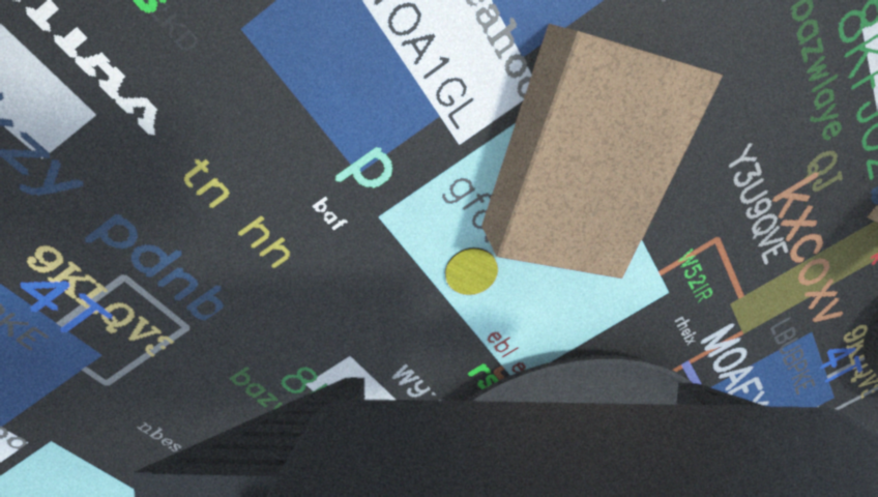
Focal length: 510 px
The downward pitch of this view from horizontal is 61 deg.
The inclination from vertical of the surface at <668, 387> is 68 deg.
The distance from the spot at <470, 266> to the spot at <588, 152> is 0.065 m.
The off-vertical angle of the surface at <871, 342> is 10 deg.
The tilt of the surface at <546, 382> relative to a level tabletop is 0 deg.
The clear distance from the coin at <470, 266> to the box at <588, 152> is 0.009 m.
